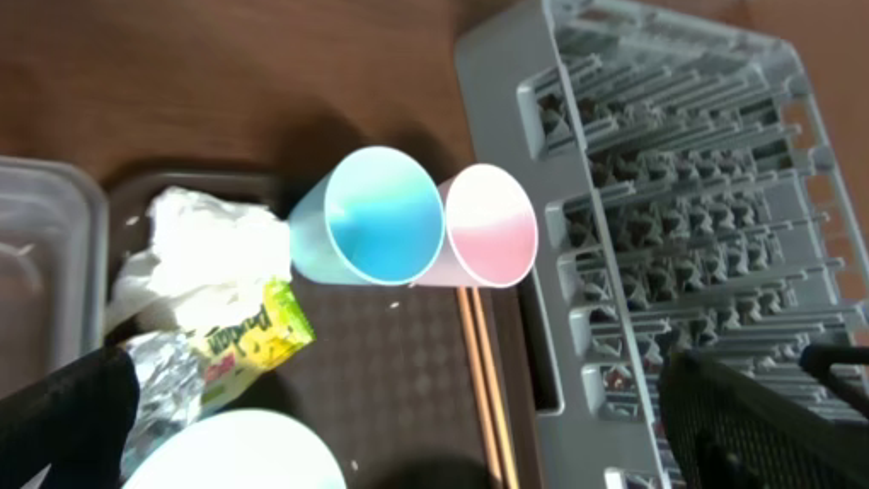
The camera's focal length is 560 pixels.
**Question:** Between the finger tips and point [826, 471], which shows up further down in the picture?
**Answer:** Point [826, 471] is further down in the picture.

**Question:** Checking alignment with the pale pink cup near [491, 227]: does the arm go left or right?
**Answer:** Confirmed: right.

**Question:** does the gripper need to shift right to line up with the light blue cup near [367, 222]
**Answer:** No.

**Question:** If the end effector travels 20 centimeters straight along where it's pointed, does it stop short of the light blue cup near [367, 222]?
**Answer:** Yes.

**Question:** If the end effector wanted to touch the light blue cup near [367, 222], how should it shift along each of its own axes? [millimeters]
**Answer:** Shift 23 millimeters left, 106 millimeters down and 236 millimeters forward.

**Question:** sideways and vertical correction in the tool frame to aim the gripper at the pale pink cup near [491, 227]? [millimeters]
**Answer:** The in-plane displacement from the gripper axis to the pale pink cup near [491, 227] amounts to 59 millimeters right and 118 millimeters down.

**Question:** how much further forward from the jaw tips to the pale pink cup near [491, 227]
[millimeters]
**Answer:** Looks like 250 millimeters.

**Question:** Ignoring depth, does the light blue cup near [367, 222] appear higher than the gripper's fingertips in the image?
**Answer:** Yes.

